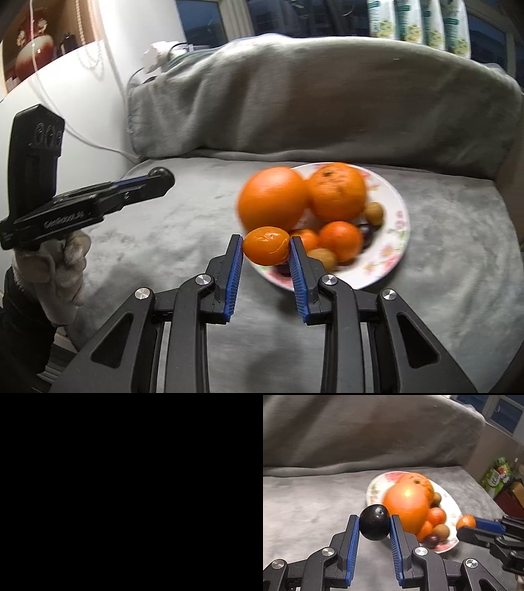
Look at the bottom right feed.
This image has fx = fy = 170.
gripper opening for the round black fruit at (375, 522): 0.8 inches.
depth to the round black fruit at (375, 522): 4.4 inches.
